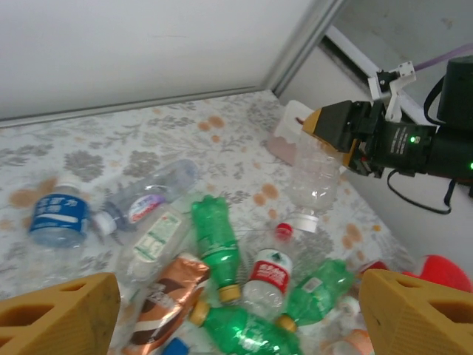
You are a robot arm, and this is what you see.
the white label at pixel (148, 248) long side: 3.0 in
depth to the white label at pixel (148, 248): 14.7 in
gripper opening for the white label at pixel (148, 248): 1.1 in
